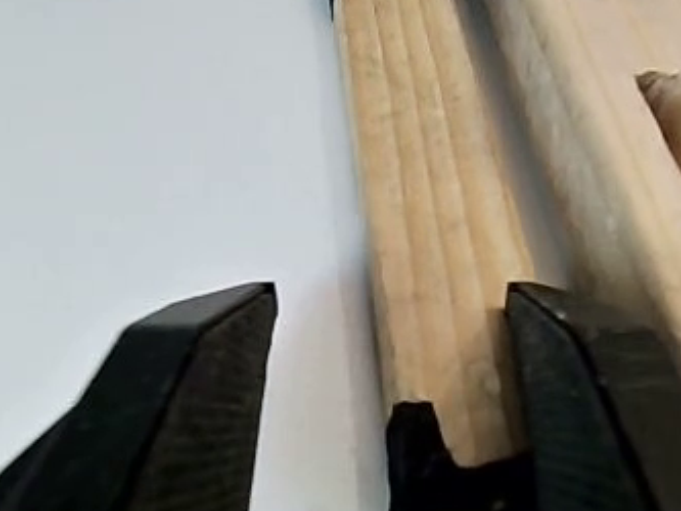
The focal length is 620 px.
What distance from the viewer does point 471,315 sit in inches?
3.82

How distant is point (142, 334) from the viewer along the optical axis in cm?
7.4

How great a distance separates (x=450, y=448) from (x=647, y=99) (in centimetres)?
7.5

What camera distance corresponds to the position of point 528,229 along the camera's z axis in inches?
4.77

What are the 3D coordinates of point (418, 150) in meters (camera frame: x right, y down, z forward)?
(0.015, -0.020, 0.115)

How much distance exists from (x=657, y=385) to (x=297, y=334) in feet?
0.194

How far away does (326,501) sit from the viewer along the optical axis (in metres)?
0.091

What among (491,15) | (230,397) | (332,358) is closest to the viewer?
(230,397)

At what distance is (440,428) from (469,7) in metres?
0.114

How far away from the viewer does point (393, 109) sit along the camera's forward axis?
0.121m

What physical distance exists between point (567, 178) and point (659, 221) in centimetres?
2.1

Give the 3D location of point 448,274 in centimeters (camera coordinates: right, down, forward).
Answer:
(1.8, 0.3, 10.1)

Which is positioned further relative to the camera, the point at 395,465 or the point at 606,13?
the point at 606,13

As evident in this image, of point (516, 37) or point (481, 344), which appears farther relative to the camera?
point (516, 37)

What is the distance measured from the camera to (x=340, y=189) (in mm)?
122

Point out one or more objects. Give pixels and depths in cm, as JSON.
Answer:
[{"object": "short black-capped bar", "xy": [422, 176], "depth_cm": 11.2}]

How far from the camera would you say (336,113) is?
0.132 metres

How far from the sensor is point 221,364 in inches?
3.07
